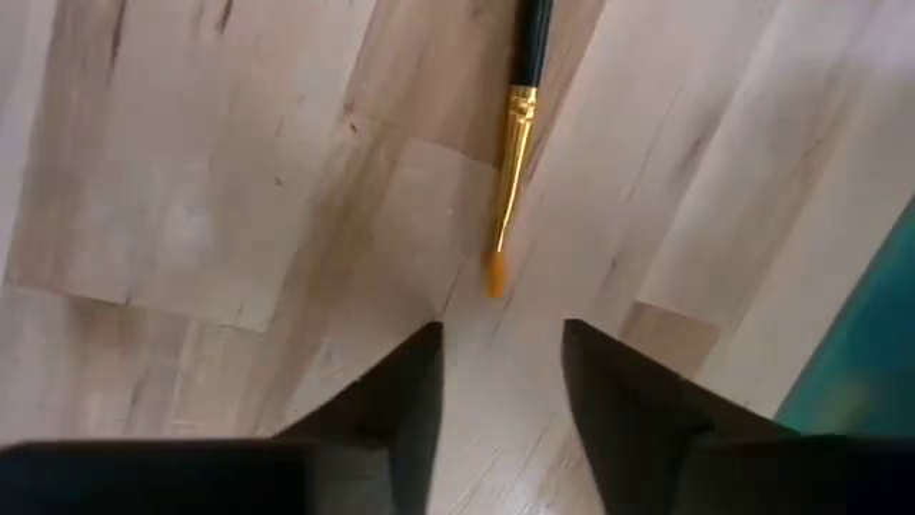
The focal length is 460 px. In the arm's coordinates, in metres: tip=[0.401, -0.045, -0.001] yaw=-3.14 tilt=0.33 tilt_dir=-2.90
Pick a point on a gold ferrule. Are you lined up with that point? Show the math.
Gold ferrule: pixel (522, 95)
Spot straight below the gripper: (500, 325)
Gap right in the picture ≈ 0.002 m
Gap up in the picture ≈ 0.054 m
Picture right, in the arm's axes = (cos(yaw), sin(yaw)) = (cos(-3.14), sin(-3.14)) = (-1.000, -0.002)
Picture up, in the arm's axes = (-sin(yaw), cos(yaw)) = (0.002, -1.000)
Move = gap right × picture right + gap up × picture up = 0.002 × (-1.000, -0.002) + 0.054 × (0.002, -1.000) = (-0.002, -0.054) m
Target = tip + move = (0.401, -0.045) + (-0.002, -0.054) = (0.399, -0.099) m
Distance to move = √((-0.002)² + (-0.054)²) = 0.054 m
Lined up (within 0.02 m)? 0.054 ≥ 0.02, so no
